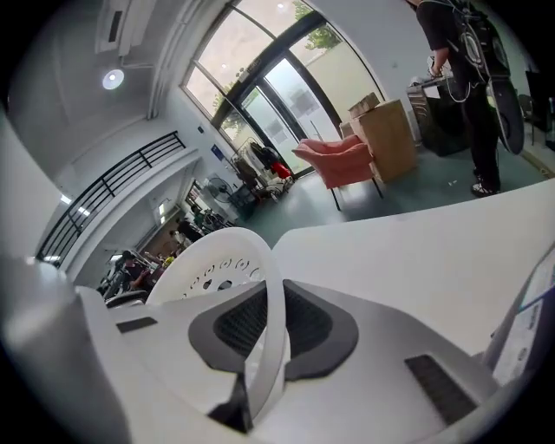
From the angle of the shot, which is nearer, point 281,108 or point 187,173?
point 281,108

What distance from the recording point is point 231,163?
3.268 meters

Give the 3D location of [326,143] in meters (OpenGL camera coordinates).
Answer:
(0.633, 0.967, -1.522)

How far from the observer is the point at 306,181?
2840 millimetres

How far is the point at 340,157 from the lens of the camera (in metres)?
1.080

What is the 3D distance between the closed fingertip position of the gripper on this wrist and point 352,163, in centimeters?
133.7

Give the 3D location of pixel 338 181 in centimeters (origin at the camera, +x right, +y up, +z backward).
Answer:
(63.6, 37.9, -127.9)

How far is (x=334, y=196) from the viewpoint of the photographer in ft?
4.821

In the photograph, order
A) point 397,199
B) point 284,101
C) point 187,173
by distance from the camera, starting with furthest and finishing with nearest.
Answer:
point 187,173, point 284,101, point 397,199

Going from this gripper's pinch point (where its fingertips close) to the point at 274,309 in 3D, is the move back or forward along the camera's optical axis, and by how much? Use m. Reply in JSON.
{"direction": "back", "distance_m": 0.031}

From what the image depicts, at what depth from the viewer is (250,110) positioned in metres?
2.546

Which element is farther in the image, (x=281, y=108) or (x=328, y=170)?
(x=281, y=108)

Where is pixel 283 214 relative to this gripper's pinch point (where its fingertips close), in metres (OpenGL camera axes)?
(0.107, 0.115, -2.312)

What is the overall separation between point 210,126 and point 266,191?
2510 mm

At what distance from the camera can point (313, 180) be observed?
2659mm

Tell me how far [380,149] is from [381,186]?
0.429 metres

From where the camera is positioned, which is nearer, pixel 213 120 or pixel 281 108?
pixel 281 108

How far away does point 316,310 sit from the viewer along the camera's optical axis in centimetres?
7.0

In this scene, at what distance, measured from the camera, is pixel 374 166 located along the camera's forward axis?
1327mm

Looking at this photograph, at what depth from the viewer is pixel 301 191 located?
2.641 metres

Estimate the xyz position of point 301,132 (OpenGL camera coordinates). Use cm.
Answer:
(50.4, 182.8, -249.9)

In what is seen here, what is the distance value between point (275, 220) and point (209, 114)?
11.727 ft

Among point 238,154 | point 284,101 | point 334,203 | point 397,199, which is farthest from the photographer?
point 238,154

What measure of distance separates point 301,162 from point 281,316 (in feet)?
10.881

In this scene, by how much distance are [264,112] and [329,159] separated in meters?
2.370

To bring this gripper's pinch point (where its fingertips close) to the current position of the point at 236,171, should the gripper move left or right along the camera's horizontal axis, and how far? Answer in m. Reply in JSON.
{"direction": "left", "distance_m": 1.074}

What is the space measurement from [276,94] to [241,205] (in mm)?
3111
